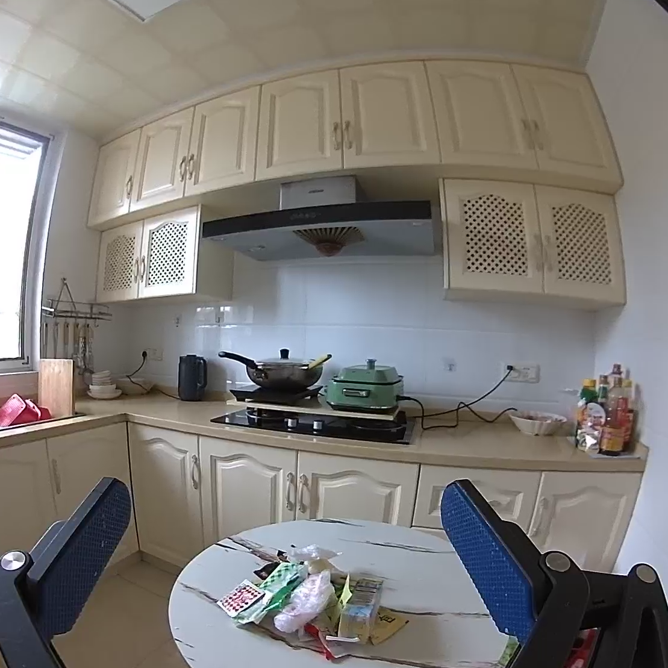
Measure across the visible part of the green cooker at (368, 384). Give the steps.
Actual size ≈ 26.7 cm
Opposite edges: (330, 381), (402, 388)
Apparent size = √((402 − 330)² + (388 − 381)²) = 72 px
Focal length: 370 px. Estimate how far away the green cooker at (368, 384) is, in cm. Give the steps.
Depth = focal length × actual size ÷ apparent size = 370 × 26.7 ÷ 72 = 137.2 cm
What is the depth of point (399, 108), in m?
1.157
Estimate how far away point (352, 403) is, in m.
1.294
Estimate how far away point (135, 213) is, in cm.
179.1
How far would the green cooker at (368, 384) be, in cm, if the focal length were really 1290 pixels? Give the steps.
Depth = focal length × actual size ÷ apparent size = 1290 × 26.7 ÷ 72 = 478.4 cm
